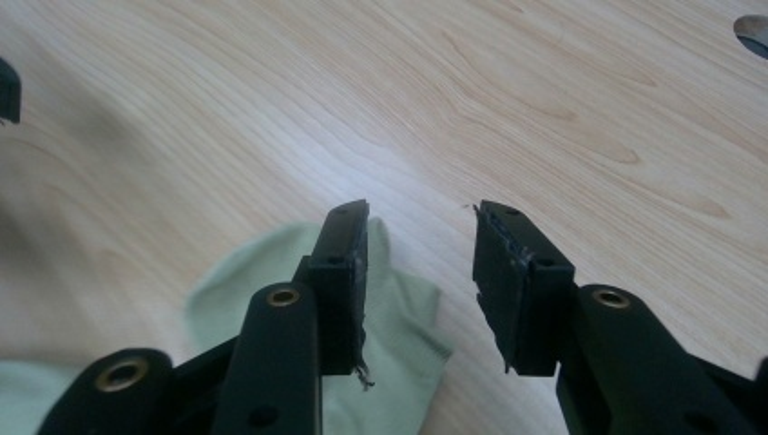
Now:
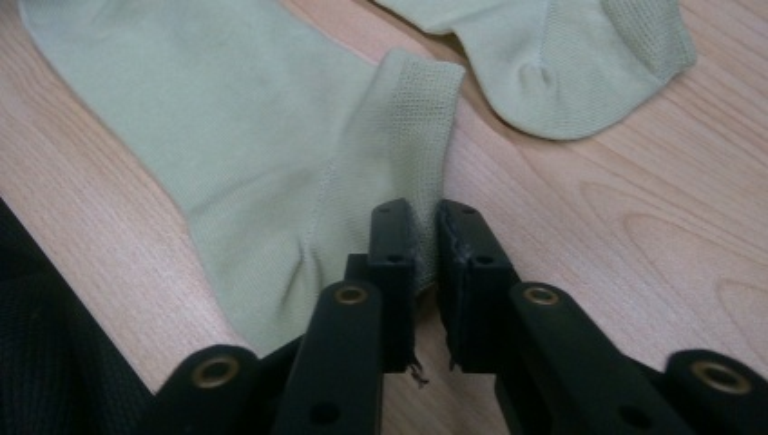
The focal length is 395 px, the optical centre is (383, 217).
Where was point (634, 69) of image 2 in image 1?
out of view
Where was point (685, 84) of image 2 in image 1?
out of view
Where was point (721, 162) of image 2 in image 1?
out of view
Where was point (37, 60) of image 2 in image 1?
out of view
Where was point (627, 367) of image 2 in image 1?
on the gripper
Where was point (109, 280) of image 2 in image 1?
out of view
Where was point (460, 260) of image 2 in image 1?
on the gripper
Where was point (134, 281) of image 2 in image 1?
out of view
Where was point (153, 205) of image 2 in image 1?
out of view
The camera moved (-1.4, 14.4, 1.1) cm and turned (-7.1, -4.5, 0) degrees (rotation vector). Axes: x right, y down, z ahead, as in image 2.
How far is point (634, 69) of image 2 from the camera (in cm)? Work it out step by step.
Same point in image 1: out of view, so can't triangulate
Estimated depth ~ 13.6 cm
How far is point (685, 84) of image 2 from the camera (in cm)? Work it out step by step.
Same point in image 1: out of view, so can't triangulate
Estimated depth ~ 13.4 cm
